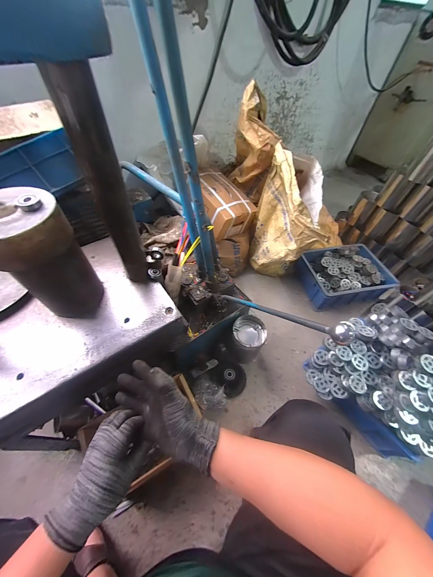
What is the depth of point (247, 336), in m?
0.787
